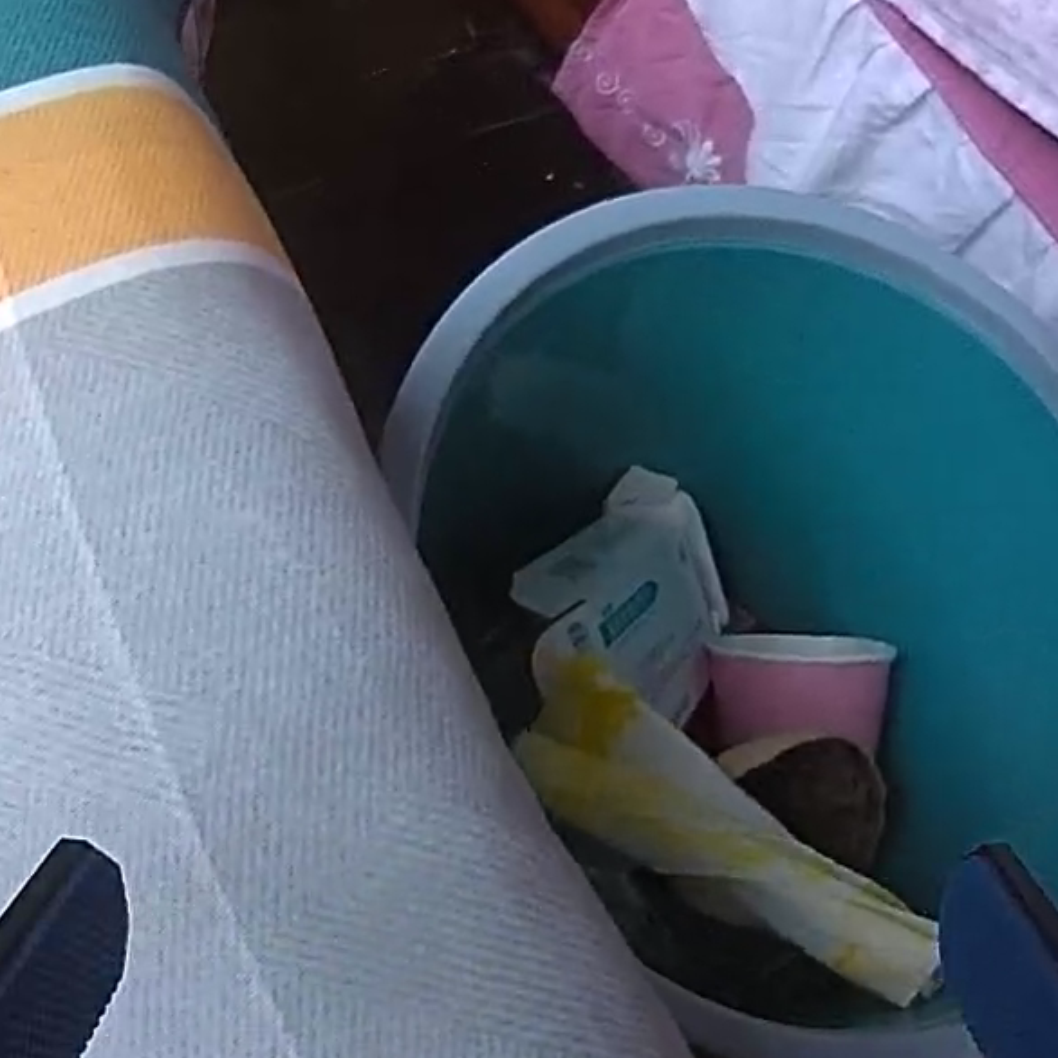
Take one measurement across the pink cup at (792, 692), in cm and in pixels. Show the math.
Real span: about 6.5 cm
Edges: (710, 688), (886, 697)
Span in the image = sqrt((886 - 710)^2 + (697 - 688)^2) = 176 px
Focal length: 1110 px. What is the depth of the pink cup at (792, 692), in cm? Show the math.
Depth = focal length * real span / span in the image = 1110 * 6.5 / 176 = 41.0 cm
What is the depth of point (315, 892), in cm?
15.1
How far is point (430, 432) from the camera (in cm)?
24.5
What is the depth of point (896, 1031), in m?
0.215
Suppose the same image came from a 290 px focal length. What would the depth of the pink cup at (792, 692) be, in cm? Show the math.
Depth = focal length * real span / span in the image = 290 * 6.5 / 176 = 10.7 cm
